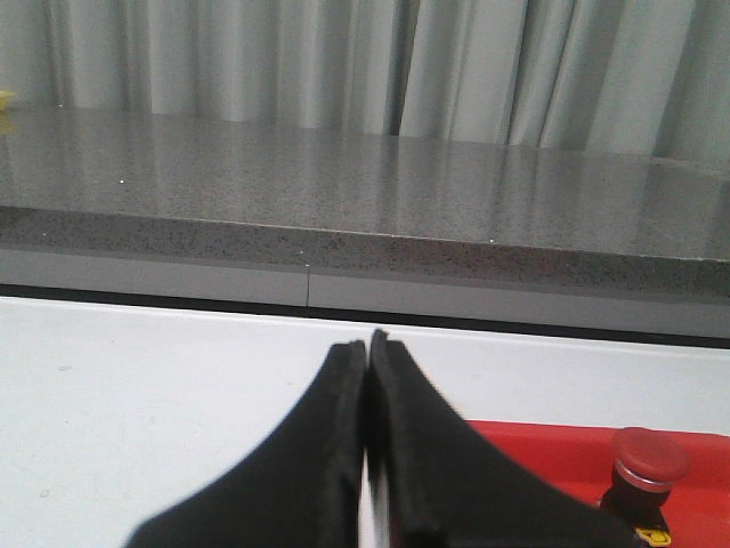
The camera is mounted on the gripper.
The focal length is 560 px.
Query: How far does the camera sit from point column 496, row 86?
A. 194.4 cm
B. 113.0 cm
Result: B. 113.0 cm
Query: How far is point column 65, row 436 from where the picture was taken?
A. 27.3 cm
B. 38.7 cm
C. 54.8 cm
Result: B. 38.7 cm
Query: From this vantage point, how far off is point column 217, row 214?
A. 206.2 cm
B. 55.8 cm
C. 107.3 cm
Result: B. 55.8 cm
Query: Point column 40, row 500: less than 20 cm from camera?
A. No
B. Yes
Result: A. No
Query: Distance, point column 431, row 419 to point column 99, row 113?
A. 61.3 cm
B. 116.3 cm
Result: B. 116.3 cm
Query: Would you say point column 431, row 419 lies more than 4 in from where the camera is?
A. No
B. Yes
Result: A. No
